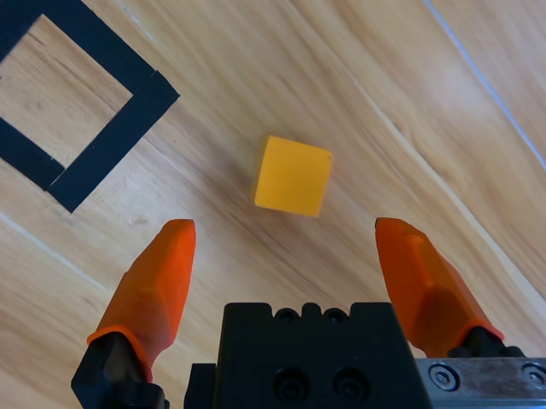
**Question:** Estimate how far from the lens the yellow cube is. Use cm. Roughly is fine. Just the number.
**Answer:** 19

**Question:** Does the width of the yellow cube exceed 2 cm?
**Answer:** Yes.

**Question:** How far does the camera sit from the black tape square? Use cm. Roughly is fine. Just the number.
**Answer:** 21

